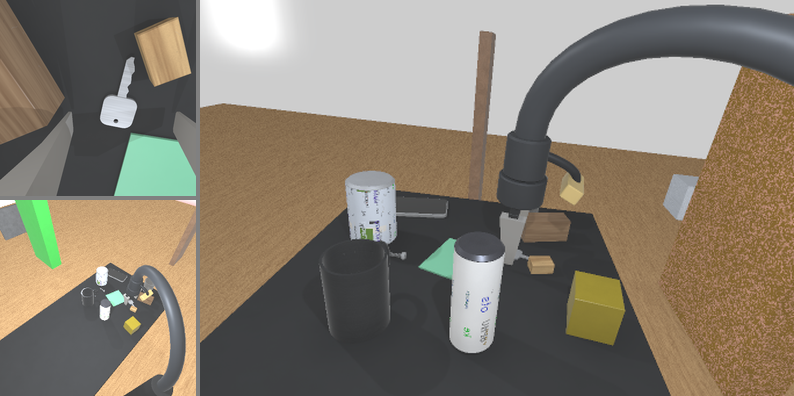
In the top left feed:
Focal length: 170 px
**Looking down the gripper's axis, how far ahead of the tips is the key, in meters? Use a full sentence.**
Ignoring sideways offset, the key is ahead of the fingertips along the gripper's axis by 0.008 m.

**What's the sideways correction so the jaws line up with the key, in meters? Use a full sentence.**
To line the gripper up with the key, it needs to move 0.002 m to the left.

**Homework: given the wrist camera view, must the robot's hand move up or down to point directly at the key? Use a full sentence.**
In my own camera frame, to point at the key I have to go up.

